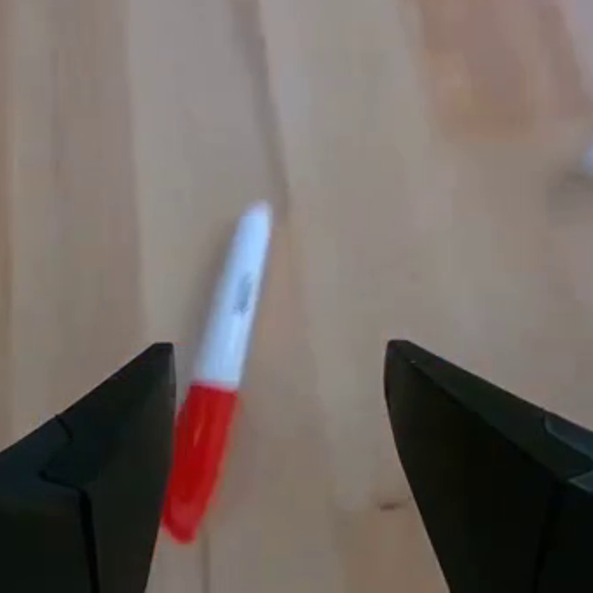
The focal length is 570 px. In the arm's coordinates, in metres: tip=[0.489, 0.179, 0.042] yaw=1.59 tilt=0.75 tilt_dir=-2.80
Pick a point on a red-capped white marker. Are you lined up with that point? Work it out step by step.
Red-capped white marker: at (218, 367)
Spot straight below the gripper: (322, 400)
Offset right in the picture ≈ -0.027 m
Offset up in the picture ≈ 0.009 m
Picture right, in the arm's axes = (cos(yaw), sin(yaw)) = (cos(1.59), sin(1.59)) = (-0.019, 1.000)
Picture up, in the arm's axes = (-sin(yaw), cos(yaw)) = (-1.000, -0.019)
Move = offset right · picture right + offset up · picture up = -0.027 · (-0.019, 1.000) + 0.009 · (-1.000, -0.019) = (-0.008, -0.027) m
Goal = tip + move = (0.489, 0.179) + (-0.008, -0.027) = (0.481, 0.152) m
Distance to move = √((-0.008)² + (-0.027)²) = 0.028 m
Lined up (within 0.02 m)? 0.028 ≥ 0.02, so no
